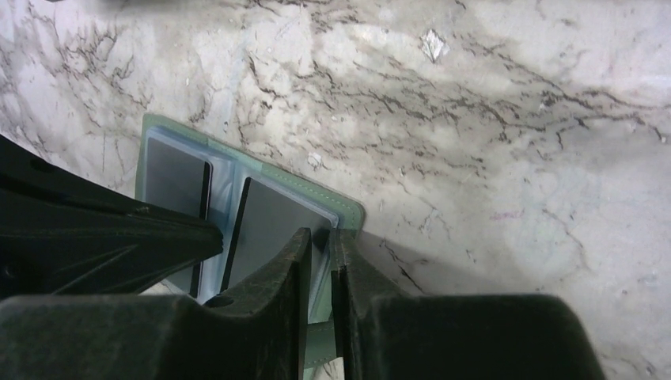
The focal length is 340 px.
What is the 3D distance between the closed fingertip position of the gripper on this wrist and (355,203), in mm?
20

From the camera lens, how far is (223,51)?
179mm

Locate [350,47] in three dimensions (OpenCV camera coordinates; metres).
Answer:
(0.005, -0.060, 0.141)

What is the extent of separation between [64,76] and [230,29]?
7.86 inches

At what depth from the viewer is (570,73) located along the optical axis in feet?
0.340

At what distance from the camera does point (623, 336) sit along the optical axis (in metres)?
0.105

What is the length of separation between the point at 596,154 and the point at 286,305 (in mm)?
101

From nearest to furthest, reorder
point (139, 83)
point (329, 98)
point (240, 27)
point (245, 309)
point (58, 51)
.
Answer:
1. point (245, 309)
2. point (329, 98)
3. point (240, 27)
4. point (139, 83)
5. point (58, 51)

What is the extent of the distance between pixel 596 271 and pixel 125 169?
277mm

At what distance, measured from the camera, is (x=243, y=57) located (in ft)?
0.567

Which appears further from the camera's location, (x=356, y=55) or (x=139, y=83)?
(x=139, y=83)

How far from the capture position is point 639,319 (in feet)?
0.337

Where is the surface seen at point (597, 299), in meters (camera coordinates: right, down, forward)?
(0.082, 0.034, 0.108)

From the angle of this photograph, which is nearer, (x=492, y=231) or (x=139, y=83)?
(x=492, y=231)

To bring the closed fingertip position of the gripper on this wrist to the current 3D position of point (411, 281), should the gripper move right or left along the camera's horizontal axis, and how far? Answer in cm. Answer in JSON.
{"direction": "right", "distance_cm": 3.7}

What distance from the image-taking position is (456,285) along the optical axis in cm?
13.1

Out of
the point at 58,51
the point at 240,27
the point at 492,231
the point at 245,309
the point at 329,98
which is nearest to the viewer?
the point at 245,309

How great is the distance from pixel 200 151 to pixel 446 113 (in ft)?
0.457

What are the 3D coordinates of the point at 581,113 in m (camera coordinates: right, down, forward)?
(0.074, -0.024, 0.103)

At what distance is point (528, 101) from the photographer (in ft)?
0.363

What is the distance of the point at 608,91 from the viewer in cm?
10.0

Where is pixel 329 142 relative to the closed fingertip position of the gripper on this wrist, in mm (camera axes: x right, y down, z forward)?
(3, -40, 3)

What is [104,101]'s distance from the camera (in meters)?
0.250

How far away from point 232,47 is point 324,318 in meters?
0.144

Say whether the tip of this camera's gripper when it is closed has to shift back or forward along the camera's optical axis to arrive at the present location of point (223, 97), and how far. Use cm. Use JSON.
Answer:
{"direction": "forward", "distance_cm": 3.5}

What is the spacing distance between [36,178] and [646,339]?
22.6 centimetres

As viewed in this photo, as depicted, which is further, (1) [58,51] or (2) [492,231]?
(1) [58,51]
